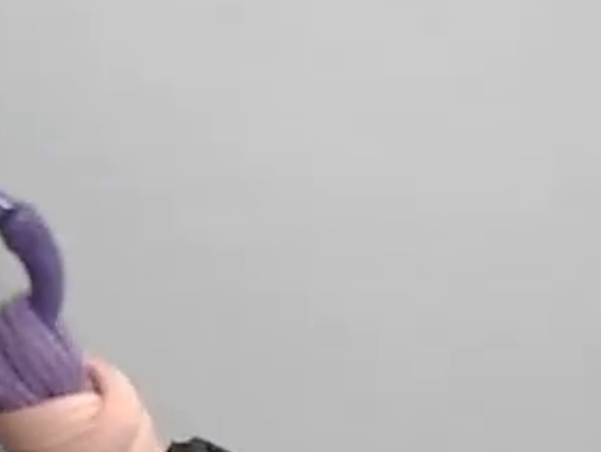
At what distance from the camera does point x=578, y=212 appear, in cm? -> It's roughly 38.7 centimetres from the lens.
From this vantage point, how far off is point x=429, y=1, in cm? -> It's roughly 39.1 centimetres from the lens.
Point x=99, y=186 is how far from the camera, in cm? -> 43.0 centimetres or so.
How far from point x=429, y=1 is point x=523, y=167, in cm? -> Estimated: 7.3 centimetres.
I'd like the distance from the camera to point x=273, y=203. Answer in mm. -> Roughly 411 millimetres.
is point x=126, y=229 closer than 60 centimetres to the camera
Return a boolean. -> True
